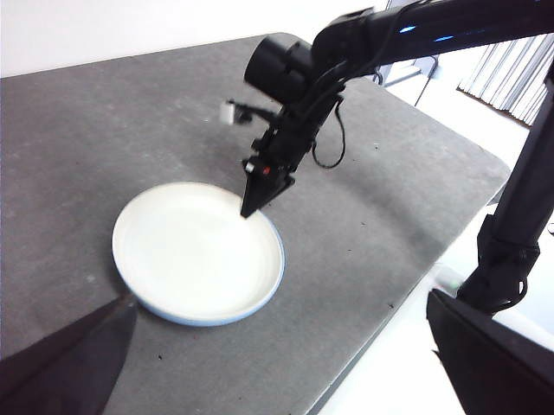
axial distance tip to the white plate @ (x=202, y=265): 35.0 cm
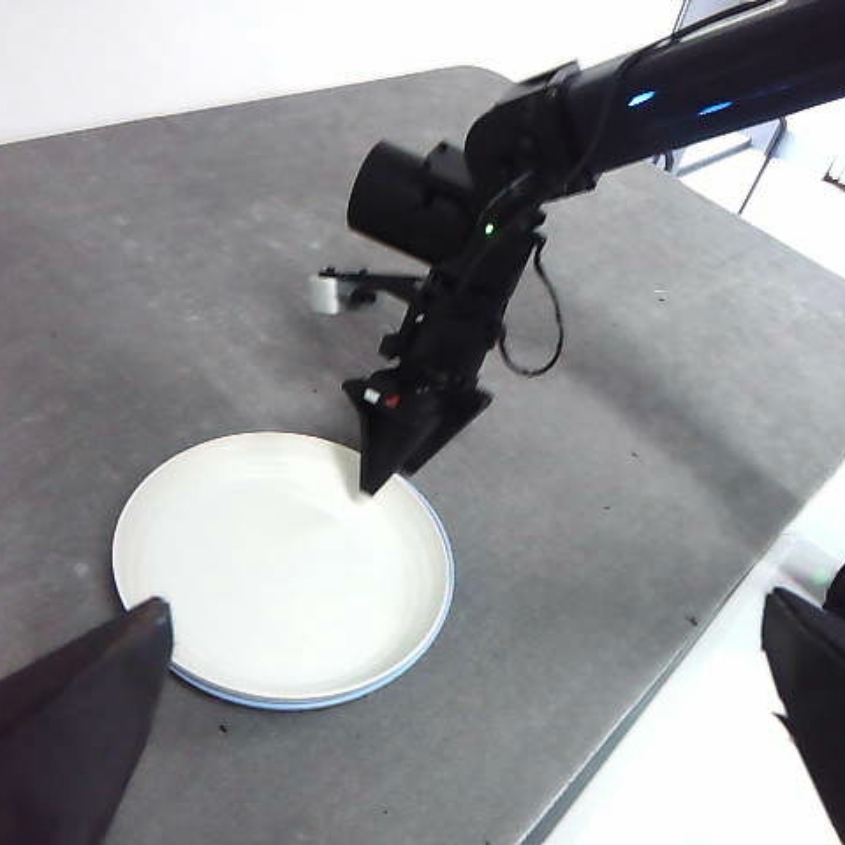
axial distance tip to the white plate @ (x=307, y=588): 34.0 cm
